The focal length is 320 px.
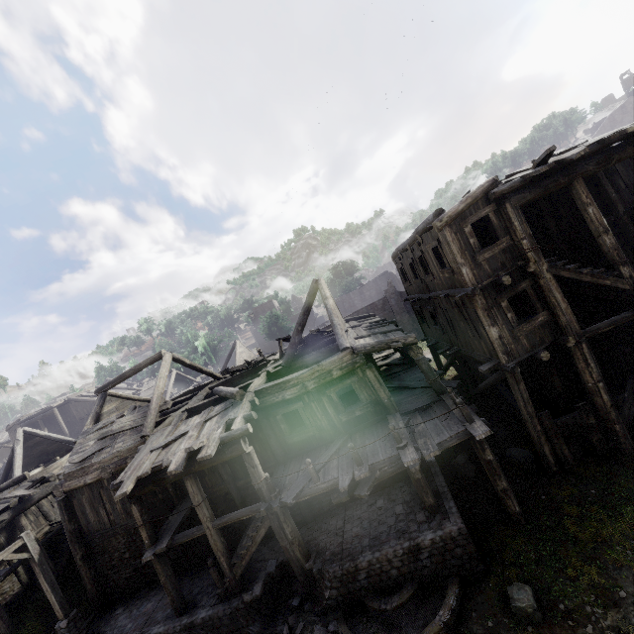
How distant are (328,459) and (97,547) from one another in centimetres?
1136

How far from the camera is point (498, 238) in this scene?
35.6 ft

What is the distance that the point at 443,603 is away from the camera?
8578 millimetres

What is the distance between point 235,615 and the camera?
10.3 m

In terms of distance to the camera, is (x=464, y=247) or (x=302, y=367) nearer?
(x=464, y=247)

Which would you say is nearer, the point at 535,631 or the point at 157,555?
the point at 535,631

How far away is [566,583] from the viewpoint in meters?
8.14

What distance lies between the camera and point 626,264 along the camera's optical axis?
10.3 metres

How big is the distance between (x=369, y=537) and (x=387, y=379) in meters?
7.38

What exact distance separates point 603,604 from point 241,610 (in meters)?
10.1

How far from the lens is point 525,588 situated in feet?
26.9

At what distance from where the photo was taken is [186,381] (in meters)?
47.8

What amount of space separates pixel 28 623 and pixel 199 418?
13470 mm

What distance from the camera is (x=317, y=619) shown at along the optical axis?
31.9 feet

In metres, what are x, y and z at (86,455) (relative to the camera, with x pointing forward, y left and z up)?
(14.01, 10.18, -6.11)

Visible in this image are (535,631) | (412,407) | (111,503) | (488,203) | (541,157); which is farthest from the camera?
(111,503)

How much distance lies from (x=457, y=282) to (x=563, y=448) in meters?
6.61

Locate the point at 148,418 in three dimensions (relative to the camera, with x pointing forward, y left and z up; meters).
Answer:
(13.89, 7.40, -4.45)

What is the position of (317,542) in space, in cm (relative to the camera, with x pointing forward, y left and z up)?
(1145, -2, -814)

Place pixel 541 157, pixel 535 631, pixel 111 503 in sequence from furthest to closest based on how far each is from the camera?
pixel 111 503 > pixel 541 157 > pixel 535 631

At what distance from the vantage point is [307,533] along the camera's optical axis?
1218 cm

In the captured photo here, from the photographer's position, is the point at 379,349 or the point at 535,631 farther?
the point at 379,349

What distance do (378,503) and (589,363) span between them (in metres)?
8.70
